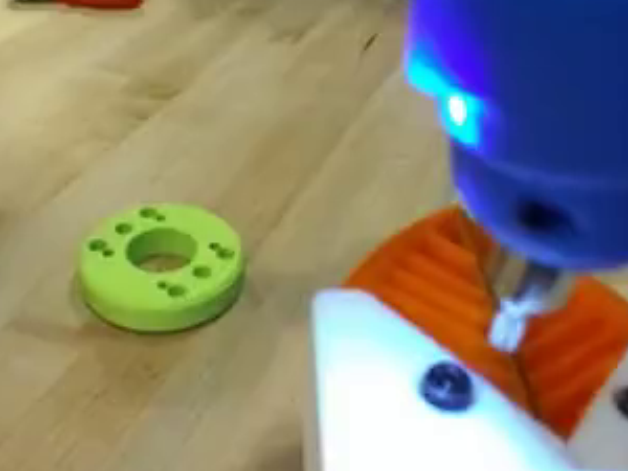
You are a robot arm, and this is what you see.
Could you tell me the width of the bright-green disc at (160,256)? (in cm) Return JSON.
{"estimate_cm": 8.6}
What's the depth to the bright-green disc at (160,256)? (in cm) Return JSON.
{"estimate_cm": 42.7}
